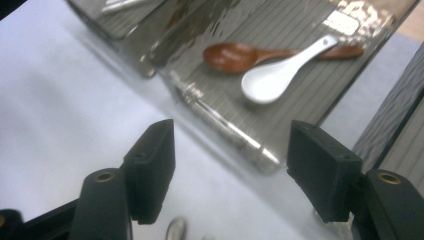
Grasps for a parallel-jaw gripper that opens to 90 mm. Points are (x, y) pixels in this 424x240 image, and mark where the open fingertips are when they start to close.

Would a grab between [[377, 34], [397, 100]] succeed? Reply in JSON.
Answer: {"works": false, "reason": "misses"}

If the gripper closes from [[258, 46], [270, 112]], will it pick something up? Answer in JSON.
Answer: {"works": true}

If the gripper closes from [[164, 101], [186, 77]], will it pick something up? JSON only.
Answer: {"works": true}

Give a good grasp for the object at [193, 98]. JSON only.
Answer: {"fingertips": [[177, 111], [198, 91]]}

